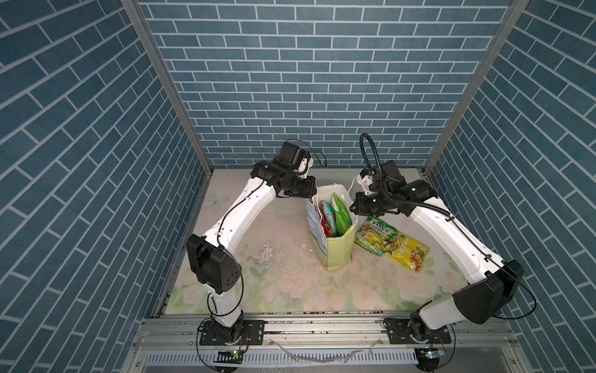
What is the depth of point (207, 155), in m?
1.199
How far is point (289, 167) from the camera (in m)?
0.602
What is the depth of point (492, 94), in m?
0.835
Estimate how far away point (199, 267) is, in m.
0.483
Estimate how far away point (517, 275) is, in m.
0.419
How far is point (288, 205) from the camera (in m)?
1.081
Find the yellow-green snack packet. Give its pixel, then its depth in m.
(400, 247), 0.913 m
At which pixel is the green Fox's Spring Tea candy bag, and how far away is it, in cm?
(373, 237), 94.0 cm
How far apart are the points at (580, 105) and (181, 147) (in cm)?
131.9
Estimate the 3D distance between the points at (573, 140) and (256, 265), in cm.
102.2
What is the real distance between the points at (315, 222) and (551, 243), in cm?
66.6
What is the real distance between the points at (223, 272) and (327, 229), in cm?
40.4
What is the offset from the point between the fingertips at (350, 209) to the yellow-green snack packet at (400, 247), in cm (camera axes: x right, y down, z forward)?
22.5, 16.4, 13.7
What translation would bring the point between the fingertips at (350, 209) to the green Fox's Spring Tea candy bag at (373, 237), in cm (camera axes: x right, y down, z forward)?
12.3, 13.1, 16.3
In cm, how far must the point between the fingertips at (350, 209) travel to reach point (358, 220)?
6.0
